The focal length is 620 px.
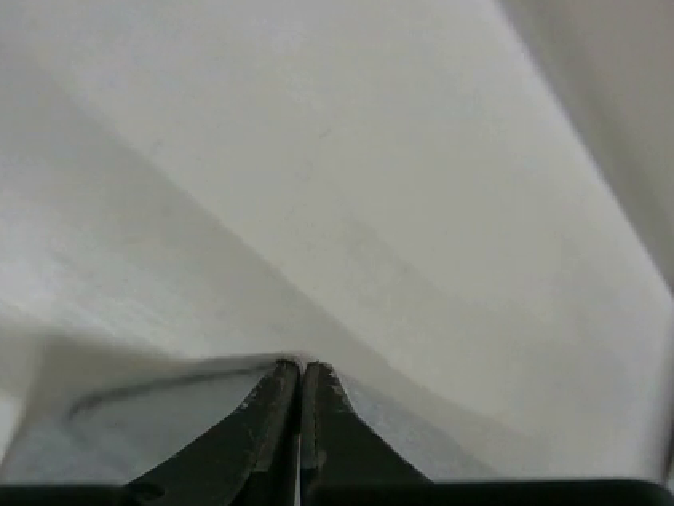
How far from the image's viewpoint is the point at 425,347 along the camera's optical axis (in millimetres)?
368

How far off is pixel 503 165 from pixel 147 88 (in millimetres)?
261

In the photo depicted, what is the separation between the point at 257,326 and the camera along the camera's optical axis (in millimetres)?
285

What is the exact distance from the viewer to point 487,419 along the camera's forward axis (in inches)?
16.29

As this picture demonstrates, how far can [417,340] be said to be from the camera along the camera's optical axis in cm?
36.4

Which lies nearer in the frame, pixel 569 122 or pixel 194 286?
pixel 194 286

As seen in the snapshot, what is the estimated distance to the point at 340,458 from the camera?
8.4cm

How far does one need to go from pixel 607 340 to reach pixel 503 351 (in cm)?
17.0

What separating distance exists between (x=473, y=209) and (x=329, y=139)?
0.423 feet

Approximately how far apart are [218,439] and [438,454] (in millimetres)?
309

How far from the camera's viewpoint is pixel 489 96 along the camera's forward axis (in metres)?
0.42

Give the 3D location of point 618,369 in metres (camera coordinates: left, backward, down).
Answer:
(-0.256, -0.563, 0.106)

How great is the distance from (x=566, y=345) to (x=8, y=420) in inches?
16.11

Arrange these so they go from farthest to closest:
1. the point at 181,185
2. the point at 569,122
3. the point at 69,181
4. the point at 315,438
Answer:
1. the point at 569,122
2. the point at 181,185
3. the point at 69,181
4. the point at 315,438

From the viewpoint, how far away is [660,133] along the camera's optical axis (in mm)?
516

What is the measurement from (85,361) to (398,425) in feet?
0.61

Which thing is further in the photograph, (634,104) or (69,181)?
(634,104)

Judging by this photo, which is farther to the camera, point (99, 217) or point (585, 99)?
point (585, 99)

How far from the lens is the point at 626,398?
0.57m

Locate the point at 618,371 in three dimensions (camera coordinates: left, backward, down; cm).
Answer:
(-25.6, -56.2, 10.8)

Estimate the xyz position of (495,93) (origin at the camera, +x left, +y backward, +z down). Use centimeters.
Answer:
(-10.5, -42.6, -10.5)

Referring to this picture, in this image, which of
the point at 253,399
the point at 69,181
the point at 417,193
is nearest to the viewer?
the point at 253,399

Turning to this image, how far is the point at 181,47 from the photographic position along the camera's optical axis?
262 millimetres
